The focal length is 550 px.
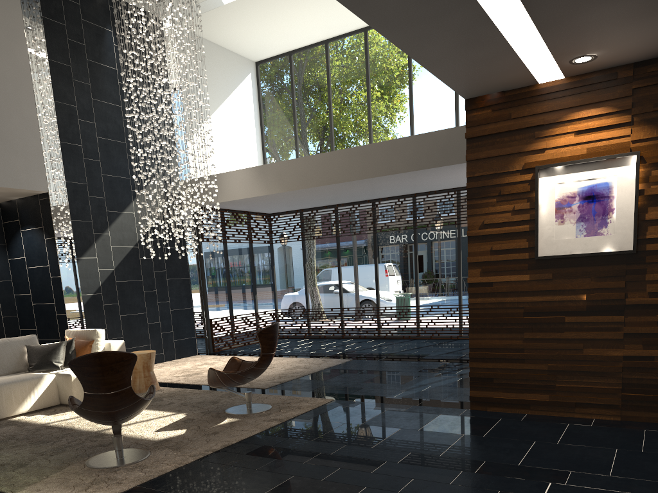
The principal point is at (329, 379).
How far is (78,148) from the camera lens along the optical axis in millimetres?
8393

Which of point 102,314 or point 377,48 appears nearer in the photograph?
point 102,314

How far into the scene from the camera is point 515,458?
394 cm

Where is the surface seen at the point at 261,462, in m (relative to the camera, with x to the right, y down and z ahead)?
(-0.51, 0.63, 4.20)

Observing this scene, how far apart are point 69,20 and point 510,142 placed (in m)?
7.19

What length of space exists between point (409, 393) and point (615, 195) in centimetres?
283

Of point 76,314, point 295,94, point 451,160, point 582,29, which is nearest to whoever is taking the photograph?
point 582,29

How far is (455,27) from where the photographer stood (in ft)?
11.1

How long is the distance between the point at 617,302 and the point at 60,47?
8.35m

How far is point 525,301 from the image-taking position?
490cm

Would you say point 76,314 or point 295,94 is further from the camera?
point 295,94

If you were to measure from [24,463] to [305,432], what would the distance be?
2.32 m

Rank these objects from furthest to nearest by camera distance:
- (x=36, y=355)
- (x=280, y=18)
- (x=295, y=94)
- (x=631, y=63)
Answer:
1. (x=295, y=94)
2. (x=280, y=18)
3. (x=36, y=355)
4. (x=631, y=63)

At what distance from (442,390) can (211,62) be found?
8.45m

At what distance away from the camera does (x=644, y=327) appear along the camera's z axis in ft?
14.7

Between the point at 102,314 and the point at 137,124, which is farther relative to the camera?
the point at 102,314

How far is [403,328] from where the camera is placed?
11.2 meters

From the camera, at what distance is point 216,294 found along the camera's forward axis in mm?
11108

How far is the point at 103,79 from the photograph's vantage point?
28.6ft

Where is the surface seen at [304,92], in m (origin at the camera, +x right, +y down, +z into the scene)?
(-0.50, -5.90, 11.40)

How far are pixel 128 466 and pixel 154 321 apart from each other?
5974 millimetres

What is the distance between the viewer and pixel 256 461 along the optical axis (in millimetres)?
4231

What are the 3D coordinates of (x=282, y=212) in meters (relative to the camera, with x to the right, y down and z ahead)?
(-1.03, -3.67, 12.19)
